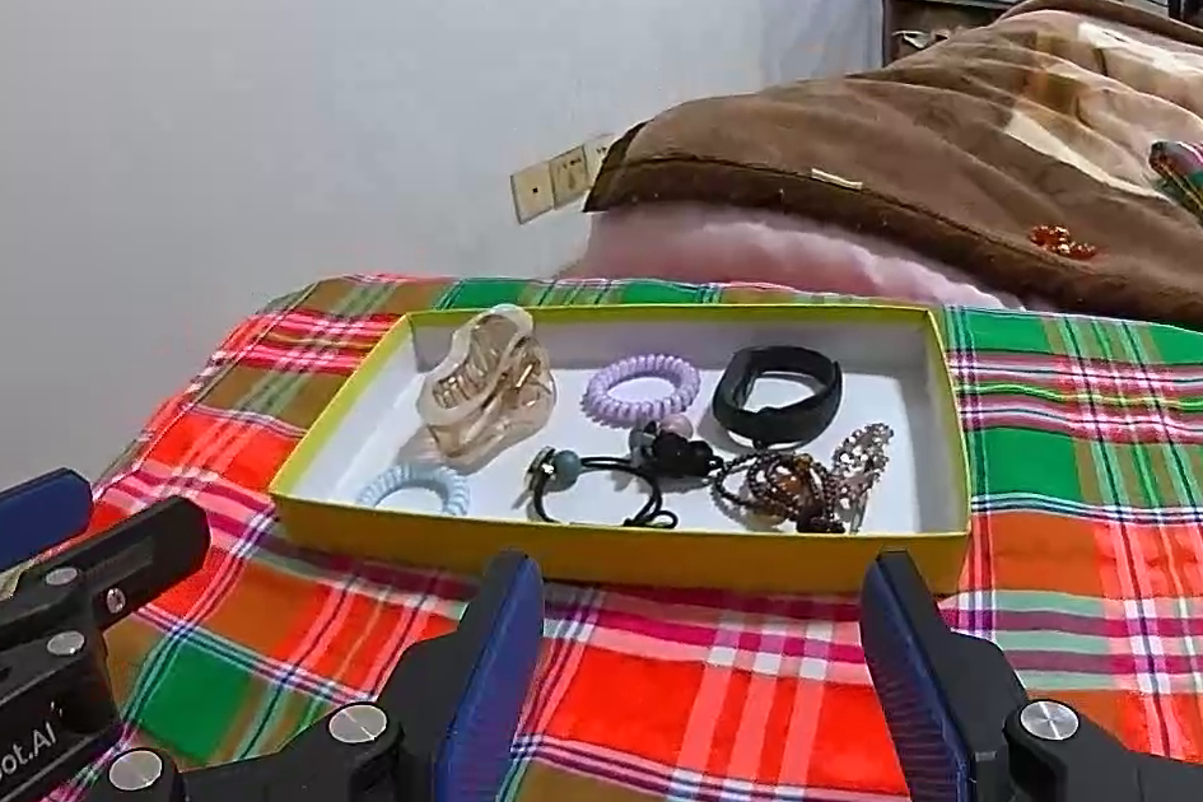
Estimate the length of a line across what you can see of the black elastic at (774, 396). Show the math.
Actual span ≈ 5.6 cm
Edge pixels: (713, 396), (840, 396)
Span in pixels = 840 − 713 = 127 px
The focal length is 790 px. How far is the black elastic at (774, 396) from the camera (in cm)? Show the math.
Distance from the camera = focal length × actual span / span in pixels = 790 × 5.6 / 127 = 34.8 cm
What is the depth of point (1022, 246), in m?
0.528
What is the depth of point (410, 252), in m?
1.164
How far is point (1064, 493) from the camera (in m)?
0.298
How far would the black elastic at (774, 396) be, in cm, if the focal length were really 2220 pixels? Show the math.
Distance from the camera = focal length × actual span / span in pixels = 2220 × 5.6 / 127 = 97.9 cm
